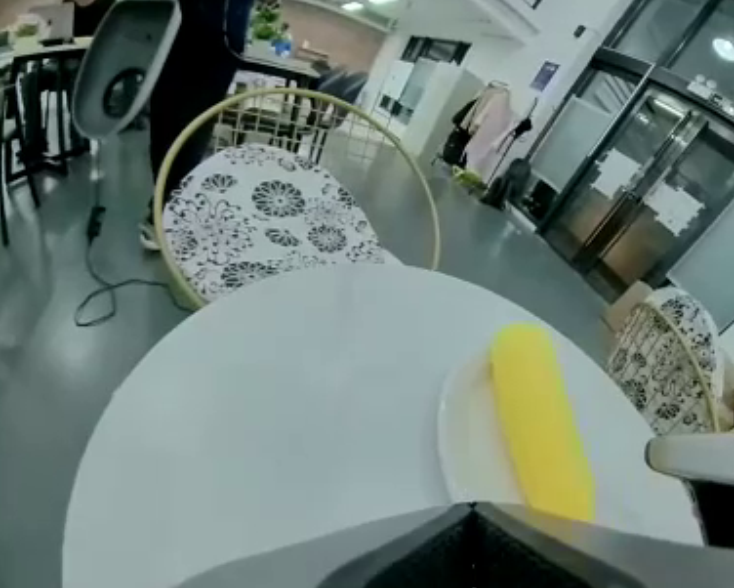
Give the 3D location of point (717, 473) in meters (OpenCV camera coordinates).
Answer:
(0.185, 0.091, 0.065)

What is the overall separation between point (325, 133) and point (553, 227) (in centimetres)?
304.9

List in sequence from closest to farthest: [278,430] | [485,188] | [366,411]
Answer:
[278,430] → [366,411] → [485,188]

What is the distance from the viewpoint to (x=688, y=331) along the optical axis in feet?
1.129

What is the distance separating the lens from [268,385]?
176mm

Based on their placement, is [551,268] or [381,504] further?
[551,268]

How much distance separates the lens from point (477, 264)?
2466mm

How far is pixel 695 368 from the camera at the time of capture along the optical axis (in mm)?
304

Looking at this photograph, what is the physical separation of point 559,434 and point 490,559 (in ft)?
0.380

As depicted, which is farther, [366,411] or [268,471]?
[366,411]

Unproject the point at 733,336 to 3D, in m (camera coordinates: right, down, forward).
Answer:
(3.169, 0.175, 1.314)

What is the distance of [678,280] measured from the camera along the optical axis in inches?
80.37

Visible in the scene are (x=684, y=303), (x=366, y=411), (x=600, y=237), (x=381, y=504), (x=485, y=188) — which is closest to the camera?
(x=381, y=504)

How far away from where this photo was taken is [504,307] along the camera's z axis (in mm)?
318

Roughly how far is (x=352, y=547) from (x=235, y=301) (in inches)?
7.24

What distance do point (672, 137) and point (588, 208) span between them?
136.0 cm

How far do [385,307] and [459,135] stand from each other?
14.486ft

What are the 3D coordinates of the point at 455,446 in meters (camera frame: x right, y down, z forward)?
(0.055, 0.101, 0.172)

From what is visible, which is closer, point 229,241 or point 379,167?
point 229,241

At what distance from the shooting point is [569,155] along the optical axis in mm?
3302

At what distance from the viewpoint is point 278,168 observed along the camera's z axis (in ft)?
2.053

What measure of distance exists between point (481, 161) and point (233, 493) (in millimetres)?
4272

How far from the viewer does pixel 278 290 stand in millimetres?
236
